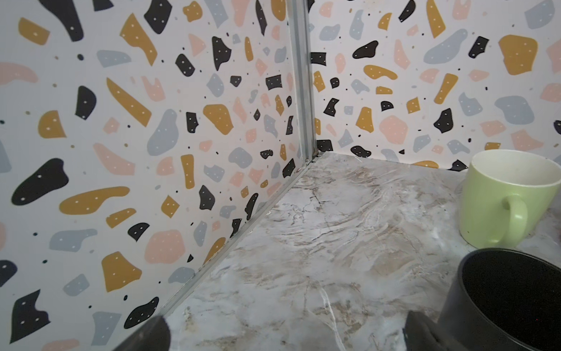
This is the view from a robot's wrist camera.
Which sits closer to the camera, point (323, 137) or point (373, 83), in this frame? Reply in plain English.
Point (373, 83) is nearer.
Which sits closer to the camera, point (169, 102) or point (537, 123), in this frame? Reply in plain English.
Point (169, 102) is nearer.
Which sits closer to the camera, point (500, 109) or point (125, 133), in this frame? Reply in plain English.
Point (125, 133) is nearer.
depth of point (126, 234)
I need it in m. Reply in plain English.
Its depth is about 0.309 metres.
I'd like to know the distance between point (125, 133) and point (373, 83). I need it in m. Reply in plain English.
The distance is about 0.452 metres.
